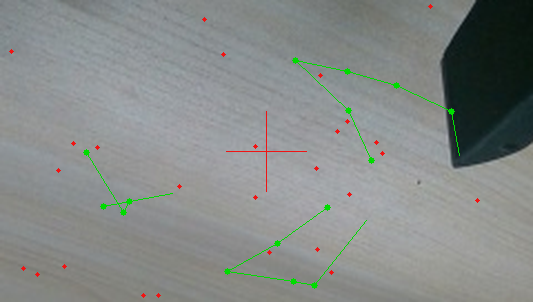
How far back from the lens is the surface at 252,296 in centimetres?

About 21.9 centimetres

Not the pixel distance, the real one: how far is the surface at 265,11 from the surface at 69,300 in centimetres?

About 16.3 centimetres

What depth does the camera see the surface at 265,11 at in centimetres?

About 14.8 centimetres

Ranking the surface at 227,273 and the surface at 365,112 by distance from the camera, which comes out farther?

The surface at 227,273

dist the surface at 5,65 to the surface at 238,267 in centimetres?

About 11.9 centimetres

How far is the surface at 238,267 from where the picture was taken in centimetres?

About 20.9 centimetres

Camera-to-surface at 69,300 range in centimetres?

About 22.2 centimetres

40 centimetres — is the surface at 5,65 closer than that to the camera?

Yes

